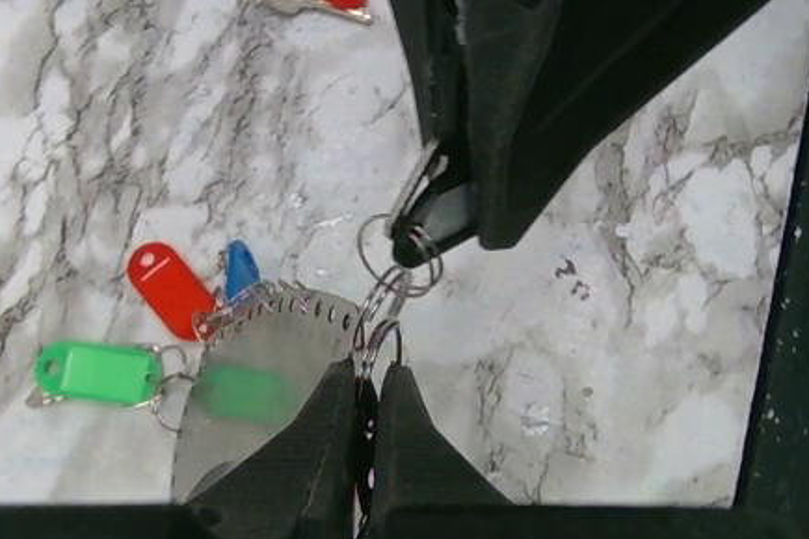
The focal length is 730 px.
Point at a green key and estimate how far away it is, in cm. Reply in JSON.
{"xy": [84, 370], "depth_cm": 27.7}
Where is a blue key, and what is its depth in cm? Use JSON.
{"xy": [240, 264], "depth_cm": 30.0}
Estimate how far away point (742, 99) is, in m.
0.353
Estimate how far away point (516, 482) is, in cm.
29.3
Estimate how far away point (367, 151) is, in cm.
32.7
